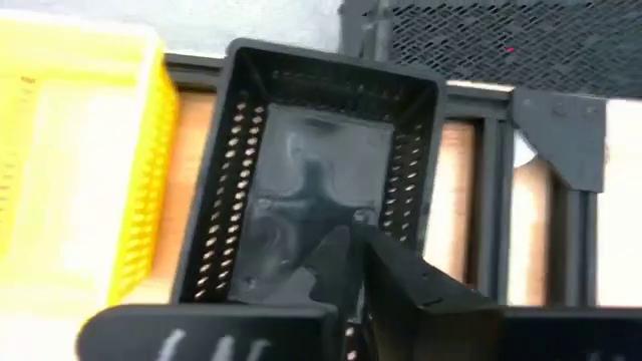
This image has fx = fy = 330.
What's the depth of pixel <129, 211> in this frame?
Approximately 161 millimeters
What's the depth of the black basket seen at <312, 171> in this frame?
Approximately 207 millimeters
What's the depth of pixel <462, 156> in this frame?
Approximately 214 millimeters
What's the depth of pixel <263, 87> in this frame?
Approximately 194 millimeters
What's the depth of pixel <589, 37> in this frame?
Approximately 496 millimeters
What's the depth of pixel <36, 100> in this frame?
Approximately 211 millimeters
